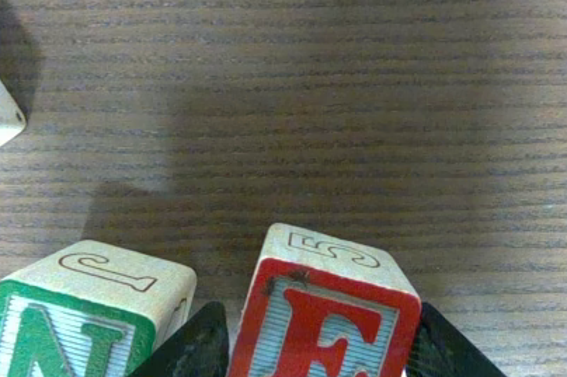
The cube located at <93, 306>, relative to the gripper: left side or right side?
Relative to the end effector, the cube located at <93, 306> falls on the left.
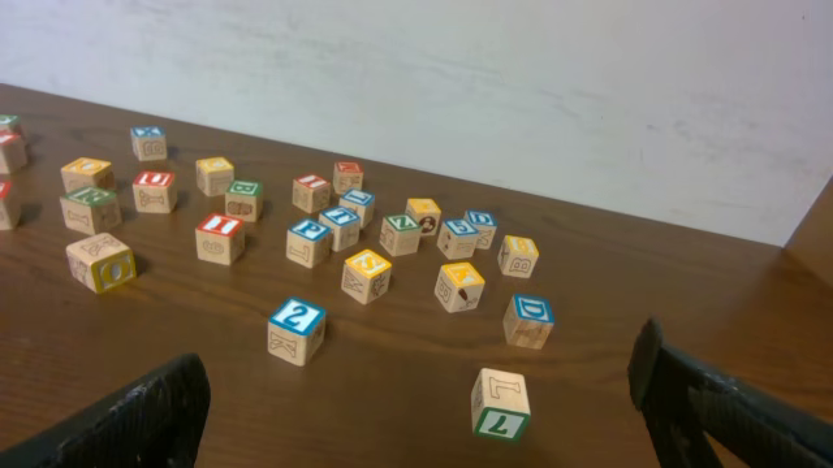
The yellow-faced cube located at <518, 251>, relative to the gripper: left side or right side?
Relative to the end effector, the yellow-faced cube located at <518, 251> falls on the right.
